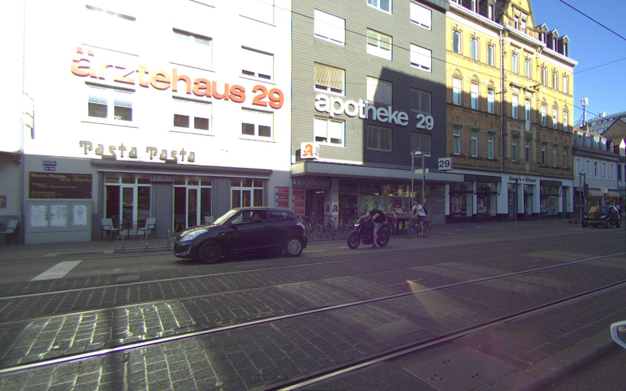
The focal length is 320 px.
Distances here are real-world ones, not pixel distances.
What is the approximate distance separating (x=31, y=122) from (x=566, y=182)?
44.5 metres

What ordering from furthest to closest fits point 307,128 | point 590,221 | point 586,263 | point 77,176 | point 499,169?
point 499,169 > point 590,221 > point 307,128 > point 77,176 > point 586,263

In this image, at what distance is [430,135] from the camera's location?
23862 millimetres

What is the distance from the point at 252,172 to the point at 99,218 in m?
7.00

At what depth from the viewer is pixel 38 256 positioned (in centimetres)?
944

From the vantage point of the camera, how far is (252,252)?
32.5 ft

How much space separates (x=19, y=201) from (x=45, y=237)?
1.66 meters

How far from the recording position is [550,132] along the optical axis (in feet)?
109

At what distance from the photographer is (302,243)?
976 cm

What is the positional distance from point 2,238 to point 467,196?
94.0ft

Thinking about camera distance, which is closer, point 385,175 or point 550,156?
point 385,175

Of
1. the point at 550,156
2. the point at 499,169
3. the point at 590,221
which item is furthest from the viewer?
the point at 550,156

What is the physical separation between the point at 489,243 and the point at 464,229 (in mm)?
8115

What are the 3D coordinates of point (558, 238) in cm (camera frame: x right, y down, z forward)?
(963, 156, 1272)

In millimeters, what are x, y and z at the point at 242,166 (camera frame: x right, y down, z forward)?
(-3739, -1540, 16468)

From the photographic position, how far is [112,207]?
16695mm

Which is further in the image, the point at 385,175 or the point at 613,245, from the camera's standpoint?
the point at 385,175

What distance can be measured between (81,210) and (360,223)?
11.0 m

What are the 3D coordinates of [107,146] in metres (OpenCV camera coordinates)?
(-8.78, -2.10, 13.55)

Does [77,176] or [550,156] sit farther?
[550,156]

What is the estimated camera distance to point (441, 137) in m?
24.4

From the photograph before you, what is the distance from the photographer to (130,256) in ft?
30.4

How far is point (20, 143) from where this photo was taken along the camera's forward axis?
12179 millimetres
